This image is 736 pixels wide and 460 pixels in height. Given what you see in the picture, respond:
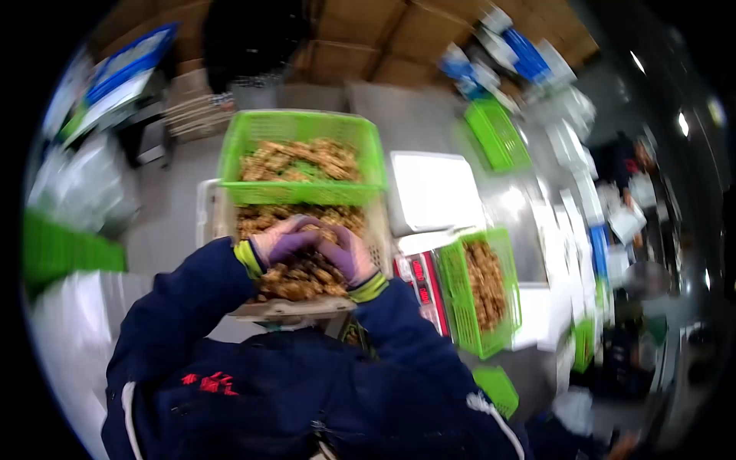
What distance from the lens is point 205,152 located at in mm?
1123

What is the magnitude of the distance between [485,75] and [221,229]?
2619 mm

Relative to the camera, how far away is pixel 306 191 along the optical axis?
1.644 feet

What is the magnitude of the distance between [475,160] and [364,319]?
90.9cm

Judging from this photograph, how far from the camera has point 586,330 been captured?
1023 millimetres

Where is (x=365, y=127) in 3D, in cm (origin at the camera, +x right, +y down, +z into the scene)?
(-4.1, -29.8, 54.4)

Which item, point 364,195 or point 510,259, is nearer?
point 364,195

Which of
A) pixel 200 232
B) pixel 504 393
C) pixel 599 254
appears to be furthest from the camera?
pixel 599 254

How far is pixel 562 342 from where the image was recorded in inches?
40.27

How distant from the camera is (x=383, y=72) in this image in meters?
1.573

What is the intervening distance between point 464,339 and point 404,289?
1.180 feet

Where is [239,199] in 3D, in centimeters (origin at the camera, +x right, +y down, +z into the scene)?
(-31.9, -10.2, 45.1)

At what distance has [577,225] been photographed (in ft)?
4.167

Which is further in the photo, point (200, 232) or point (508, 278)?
point (508, 278)

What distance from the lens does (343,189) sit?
1.768 feet

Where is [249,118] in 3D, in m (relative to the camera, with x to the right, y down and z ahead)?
(-0.330, -0.315, 0.454)

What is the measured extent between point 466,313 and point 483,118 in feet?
2.760

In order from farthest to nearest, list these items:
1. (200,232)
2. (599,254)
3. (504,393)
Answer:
1. (599,254)
2. (504,393)
3. (200,232)

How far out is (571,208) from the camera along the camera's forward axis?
129.1 cm

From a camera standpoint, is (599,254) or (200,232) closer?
(200,232)

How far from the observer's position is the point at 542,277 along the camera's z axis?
3.282 feet

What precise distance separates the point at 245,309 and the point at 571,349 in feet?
5.368

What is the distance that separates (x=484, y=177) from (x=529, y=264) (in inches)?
18.82
